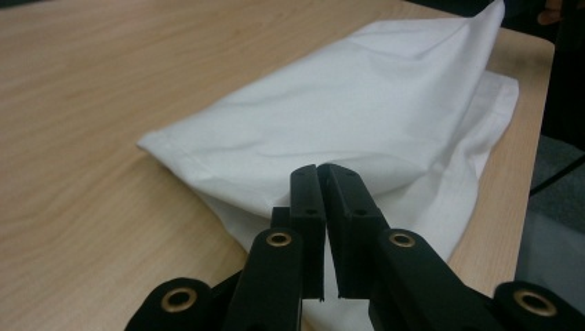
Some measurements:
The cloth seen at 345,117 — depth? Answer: approximately 9.2 inches
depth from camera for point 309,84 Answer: approximately 10.2 inches
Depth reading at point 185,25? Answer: approximately 15.2 inches
